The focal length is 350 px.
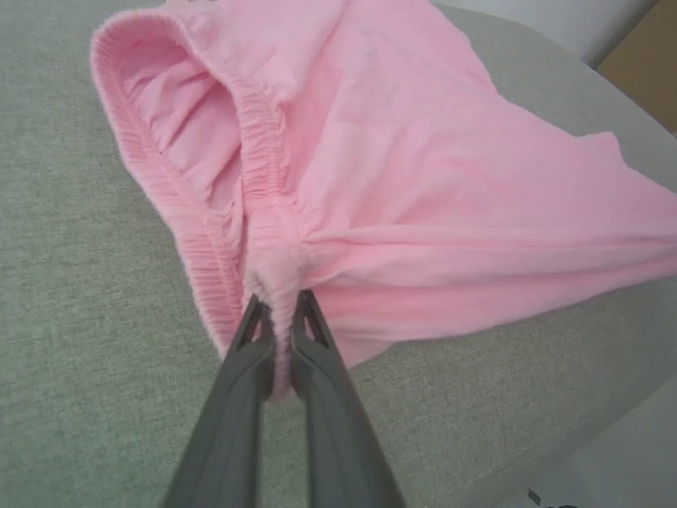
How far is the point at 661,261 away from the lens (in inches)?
7.70

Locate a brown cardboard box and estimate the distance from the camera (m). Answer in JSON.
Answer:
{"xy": [671, 63], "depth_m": 0.826}

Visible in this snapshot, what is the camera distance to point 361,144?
0.168 meters

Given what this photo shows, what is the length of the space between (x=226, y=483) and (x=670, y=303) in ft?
1.067

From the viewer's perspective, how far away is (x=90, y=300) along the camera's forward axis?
0.375 feet

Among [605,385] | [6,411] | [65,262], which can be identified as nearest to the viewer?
[6,411]

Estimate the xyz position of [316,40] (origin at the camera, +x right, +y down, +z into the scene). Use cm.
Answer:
(-1.3, -12.2, 19.5)

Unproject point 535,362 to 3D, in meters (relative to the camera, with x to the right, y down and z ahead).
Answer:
(0.100, 0.056, 0.192)

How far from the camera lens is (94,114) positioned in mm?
144

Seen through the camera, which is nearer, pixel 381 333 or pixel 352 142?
pixel 381 333

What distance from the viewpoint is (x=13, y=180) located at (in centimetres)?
11.8

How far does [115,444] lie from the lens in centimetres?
10.5

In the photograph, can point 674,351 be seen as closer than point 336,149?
No

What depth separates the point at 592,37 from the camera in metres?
0.916

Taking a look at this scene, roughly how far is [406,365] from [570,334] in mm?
112

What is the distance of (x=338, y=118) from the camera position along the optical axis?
17.4 cm

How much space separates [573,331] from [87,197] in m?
0.256

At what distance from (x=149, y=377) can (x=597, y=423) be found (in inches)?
8.76
